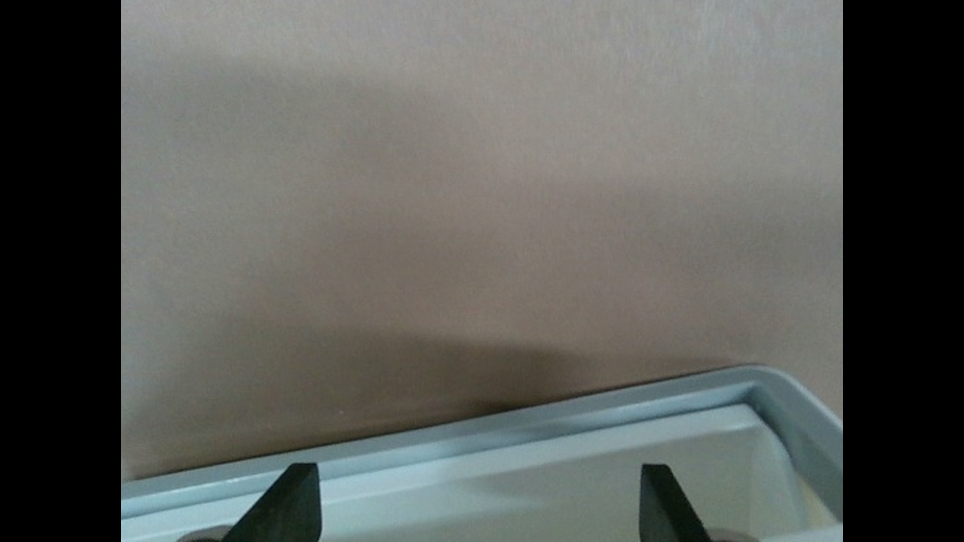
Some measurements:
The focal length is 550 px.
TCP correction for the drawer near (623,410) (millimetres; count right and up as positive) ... 50, 15
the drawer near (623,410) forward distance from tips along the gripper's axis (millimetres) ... 35
